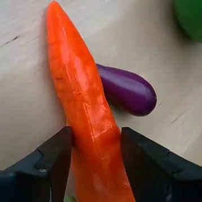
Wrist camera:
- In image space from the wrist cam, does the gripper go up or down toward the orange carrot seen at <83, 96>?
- up
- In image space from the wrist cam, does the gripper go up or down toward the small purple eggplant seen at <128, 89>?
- up
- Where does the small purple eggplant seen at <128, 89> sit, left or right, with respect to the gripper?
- right
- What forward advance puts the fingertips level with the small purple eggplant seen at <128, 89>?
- 2.8 cm
